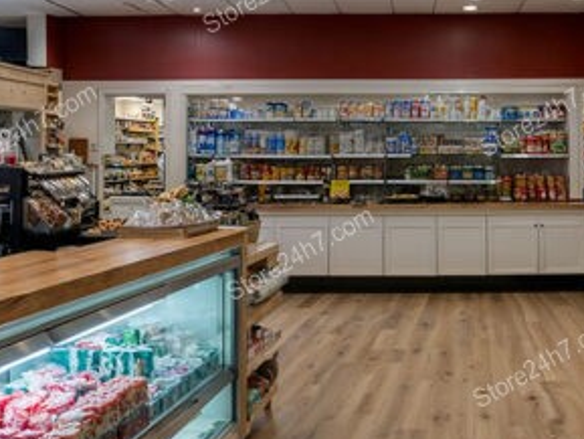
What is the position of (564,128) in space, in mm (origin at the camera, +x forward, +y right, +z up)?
(8800, 3285, 1093)

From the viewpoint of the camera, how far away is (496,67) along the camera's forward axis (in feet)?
29.1

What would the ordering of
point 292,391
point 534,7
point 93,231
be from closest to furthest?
point 93,231, point 292,391, point 534,7

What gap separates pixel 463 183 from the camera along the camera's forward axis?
9.02 m

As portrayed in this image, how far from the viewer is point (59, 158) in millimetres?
3918

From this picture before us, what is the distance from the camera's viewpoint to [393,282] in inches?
346

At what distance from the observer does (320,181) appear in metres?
9.27

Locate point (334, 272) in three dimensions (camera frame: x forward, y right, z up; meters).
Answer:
(8.83, 0.51, -0.60)

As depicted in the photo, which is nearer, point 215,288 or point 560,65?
point 215,288

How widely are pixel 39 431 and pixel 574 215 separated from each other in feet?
23.1

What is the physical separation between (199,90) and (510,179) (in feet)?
12.7

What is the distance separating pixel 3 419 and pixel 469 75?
744cm

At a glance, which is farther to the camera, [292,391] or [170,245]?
[292,391]

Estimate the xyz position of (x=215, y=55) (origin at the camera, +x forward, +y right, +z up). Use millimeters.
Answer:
(9415, -893, 1984)

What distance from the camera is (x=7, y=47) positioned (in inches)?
395

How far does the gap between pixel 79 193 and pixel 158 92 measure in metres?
5.98

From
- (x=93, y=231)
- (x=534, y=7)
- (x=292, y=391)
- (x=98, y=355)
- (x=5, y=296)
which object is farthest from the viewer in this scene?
(x=534, y=7)

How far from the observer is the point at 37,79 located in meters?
9.27

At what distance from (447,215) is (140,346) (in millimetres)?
5817

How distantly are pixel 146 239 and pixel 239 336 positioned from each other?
0.73 meters

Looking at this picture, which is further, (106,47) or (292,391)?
(106,47)

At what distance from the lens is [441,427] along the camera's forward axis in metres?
4.34

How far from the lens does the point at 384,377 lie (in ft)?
17.7
